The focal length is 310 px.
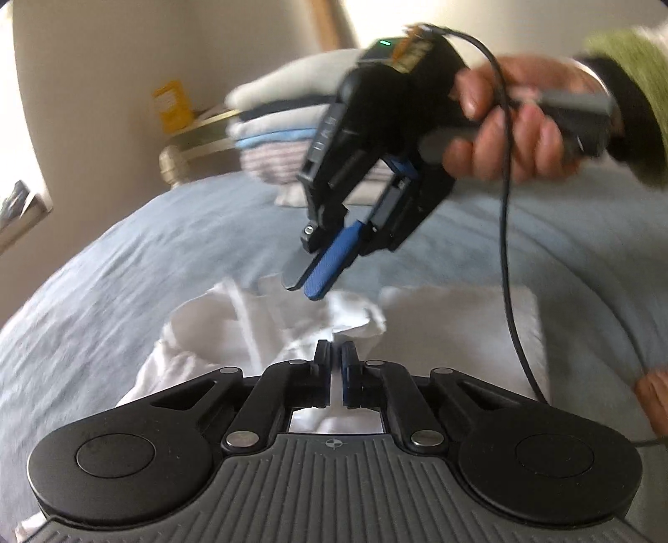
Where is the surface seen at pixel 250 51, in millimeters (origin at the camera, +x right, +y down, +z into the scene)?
(-461, -1223, 1339)

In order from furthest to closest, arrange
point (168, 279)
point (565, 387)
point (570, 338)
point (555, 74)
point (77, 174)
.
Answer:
point (77, 174) → point (168, 279) → point (570, 338) → point (565, 387) → point (555, 74)

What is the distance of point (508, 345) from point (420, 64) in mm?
190

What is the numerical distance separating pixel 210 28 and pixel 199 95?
1.474 feet

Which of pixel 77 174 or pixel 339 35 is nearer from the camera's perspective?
pixel 77 174

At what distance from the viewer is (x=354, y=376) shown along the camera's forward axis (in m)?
0.096

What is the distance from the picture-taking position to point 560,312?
0.210 m

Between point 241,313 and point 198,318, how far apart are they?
0.125 ft

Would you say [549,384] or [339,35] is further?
[339,35]

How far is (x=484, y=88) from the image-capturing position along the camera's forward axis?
0.138 metres

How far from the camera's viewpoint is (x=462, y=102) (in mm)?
153

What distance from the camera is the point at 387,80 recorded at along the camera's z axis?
0.152 meters

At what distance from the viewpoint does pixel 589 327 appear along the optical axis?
0.189 meters

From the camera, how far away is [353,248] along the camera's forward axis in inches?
8.14

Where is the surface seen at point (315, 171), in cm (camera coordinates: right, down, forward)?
(-1.1, -5.8, 16.9)

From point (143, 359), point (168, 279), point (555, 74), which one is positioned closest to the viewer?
point (555, 74)

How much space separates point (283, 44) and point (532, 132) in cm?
164.3

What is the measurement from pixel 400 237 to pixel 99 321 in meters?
0.398

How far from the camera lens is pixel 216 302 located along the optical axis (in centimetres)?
26.3

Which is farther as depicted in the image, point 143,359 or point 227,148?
point 227,148

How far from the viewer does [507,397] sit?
0.235 feet

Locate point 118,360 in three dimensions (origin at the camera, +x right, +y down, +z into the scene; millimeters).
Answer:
(-232, 91, 267)

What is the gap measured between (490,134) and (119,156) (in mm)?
1623
